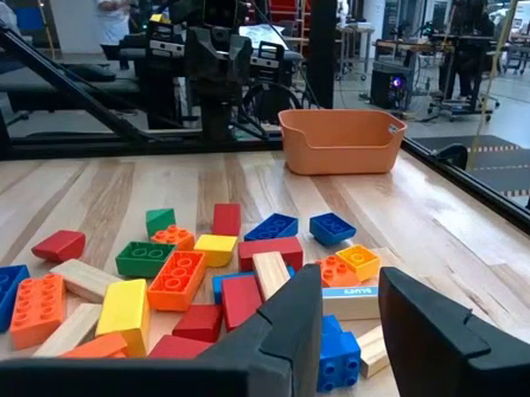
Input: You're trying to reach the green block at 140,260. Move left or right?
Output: left
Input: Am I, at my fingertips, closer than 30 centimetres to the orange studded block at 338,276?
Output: yes
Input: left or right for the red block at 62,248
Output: left
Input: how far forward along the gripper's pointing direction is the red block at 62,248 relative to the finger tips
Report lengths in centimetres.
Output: 24.1 centimetres
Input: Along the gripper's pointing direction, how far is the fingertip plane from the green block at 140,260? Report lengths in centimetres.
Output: 22.3 centimetres
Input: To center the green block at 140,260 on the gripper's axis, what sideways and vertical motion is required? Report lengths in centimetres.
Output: left: 17.5 centimetres, then down: 10.7 centimetres
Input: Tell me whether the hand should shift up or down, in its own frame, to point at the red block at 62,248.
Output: down
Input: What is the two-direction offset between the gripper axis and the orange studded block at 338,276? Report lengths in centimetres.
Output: right: 0.9 centimetres, then down: 11.9 centimetres
